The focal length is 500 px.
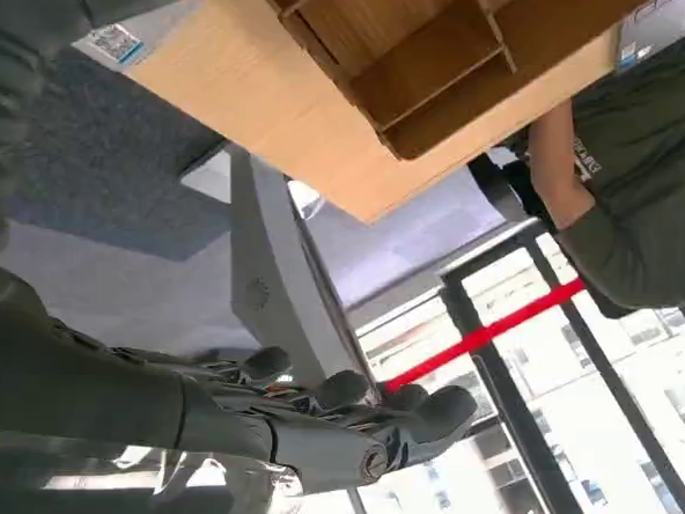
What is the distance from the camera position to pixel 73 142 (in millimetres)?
1386

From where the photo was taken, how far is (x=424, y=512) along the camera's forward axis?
128.41 inches

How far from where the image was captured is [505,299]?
354.7 centimetres

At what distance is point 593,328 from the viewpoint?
10.364 ft

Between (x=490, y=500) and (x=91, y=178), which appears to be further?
(x=490, y=500)

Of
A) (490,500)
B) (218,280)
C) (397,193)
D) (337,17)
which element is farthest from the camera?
(490,500)

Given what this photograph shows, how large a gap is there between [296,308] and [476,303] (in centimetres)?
248.0

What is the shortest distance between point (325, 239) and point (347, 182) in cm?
187.8

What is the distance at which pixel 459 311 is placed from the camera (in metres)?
3.553

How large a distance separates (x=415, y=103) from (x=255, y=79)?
0.536 ft

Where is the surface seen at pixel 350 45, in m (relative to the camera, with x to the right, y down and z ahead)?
(0.005, -0.147, 0.351)

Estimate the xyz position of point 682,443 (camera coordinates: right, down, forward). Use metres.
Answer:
(1.948, 1.073, 2.807)

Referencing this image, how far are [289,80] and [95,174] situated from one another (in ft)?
4.189

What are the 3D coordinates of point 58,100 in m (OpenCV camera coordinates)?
(-0.707, -0.390, 1.250)

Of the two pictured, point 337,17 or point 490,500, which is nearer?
point 337,17

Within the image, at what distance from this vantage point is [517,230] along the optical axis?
11.272 ft

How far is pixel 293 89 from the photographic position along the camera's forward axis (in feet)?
1.517

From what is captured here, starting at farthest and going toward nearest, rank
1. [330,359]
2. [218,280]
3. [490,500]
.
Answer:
[490,500]
[218,280]
[330,359]

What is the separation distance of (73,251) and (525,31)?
1.856 m

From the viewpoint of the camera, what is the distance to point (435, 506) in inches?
128.05

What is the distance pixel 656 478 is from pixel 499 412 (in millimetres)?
918

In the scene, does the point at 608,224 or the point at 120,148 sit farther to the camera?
the point at 120,148

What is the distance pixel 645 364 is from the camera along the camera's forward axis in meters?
2.997
